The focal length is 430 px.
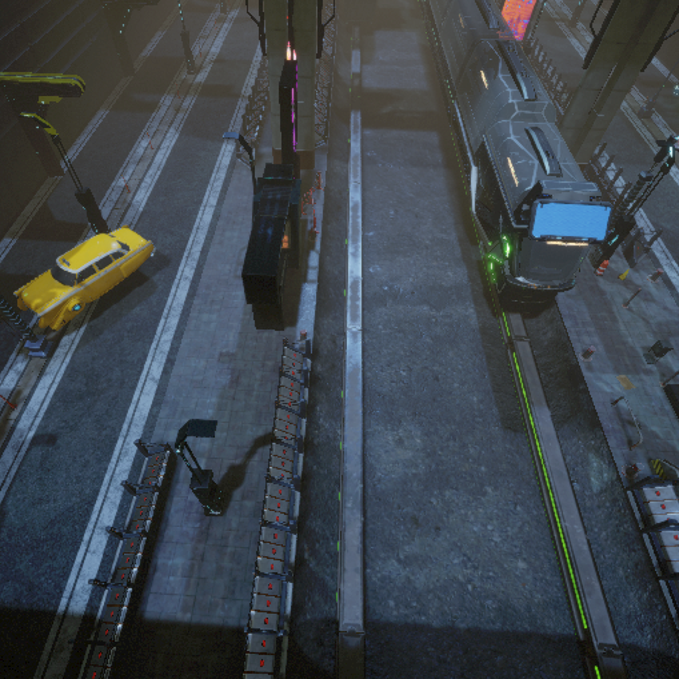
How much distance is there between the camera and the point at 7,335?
15.6 metres

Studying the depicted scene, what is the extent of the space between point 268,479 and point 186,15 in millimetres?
41411

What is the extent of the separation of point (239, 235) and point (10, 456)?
40.5ft

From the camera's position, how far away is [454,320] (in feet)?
61.9

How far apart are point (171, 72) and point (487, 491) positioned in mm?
32706

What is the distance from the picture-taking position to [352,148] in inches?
991

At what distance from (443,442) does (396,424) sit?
172cm

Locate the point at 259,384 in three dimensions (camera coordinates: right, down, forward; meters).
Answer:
(-2.90, 1.60, 15.14)

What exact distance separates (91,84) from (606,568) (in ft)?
113

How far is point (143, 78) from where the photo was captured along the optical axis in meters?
28.5

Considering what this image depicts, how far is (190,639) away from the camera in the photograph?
1076 centimetres

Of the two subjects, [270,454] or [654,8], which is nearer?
[270,454]

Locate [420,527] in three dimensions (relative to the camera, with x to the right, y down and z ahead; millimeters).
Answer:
(2522, 5924, 13823)

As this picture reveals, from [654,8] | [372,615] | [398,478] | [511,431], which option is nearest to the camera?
[372,615]

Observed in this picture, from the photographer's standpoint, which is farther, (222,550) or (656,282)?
(656,282)

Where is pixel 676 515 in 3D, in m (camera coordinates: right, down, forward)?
(9.54, 4.99, 12.93)

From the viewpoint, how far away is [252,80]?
1141 inches

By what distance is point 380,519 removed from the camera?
13860mm

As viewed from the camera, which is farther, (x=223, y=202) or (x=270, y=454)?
(x=223, y=202)

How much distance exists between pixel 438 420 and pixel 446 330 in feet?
14.2

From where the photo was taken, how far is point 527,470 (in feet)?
49.8

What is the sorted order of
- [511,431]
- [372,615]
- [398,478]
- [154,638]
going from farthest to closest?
[511,431]
[398,478]
[372,615]
[154,638]

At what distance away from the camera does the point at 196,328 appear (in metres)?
16.4
